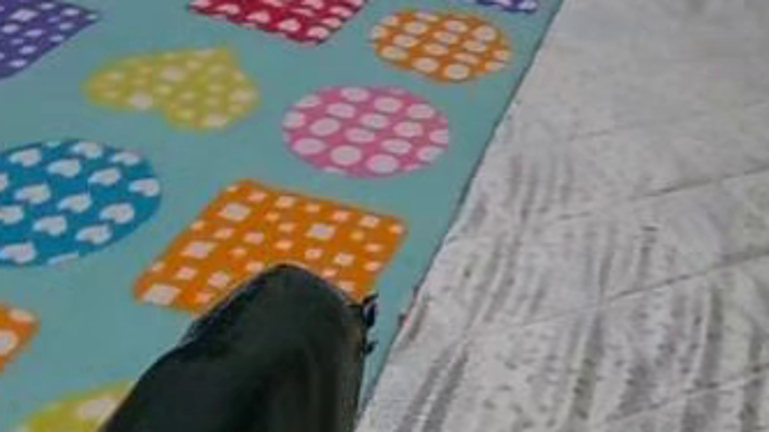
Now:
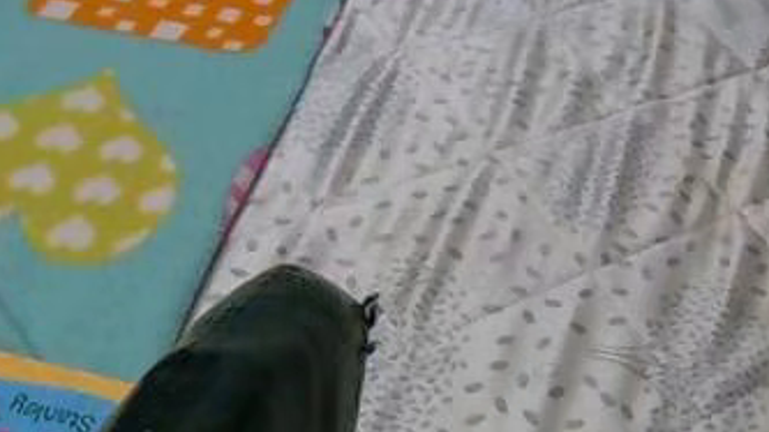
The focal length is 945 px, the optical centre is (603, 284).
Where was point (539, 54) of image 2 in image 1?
[596, 341]
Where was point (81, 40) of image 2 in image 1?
[179, 325]
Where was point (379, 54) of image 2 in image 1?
[449, 340]
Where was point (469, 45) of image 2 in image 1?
[532, 331]
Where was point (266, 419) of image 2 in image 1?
on the gripper
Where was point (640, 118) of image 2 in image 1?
[693, 408]
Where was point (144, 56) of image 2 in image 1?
hidden
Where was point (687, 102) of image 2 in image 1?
[735, 391]
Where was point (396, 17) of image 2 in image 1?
[464, 304]
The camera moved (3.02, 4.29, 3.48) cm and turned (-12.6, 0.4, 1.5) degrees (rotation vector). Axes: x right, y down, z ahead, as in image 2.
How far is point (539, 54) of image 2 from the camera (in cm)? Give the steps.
Match in image 1: (596, 341)
Lens distortion: small
Without the rotation = (596, 341) rotated by (12.6, -0.4, -1.5) degrees = (588, 132)
Parallax in y = 132 - 54 = 78 px
Pixels from centre = 132 - 284 = -152 px
Depth = (focal length * move down - pixels from centre * move ahead) / parallax = (945 * 4.29 - (-152) * 3.48) / 78 = (4054.05 - (-528.96)) / 78 = 4583.01 / 78 = 58.8 cm
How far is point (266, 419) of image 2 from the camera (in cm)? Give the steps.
Match in image 1: it moves with the camera, so can't triangulate
Depth by eye ≈ 7.2 cm
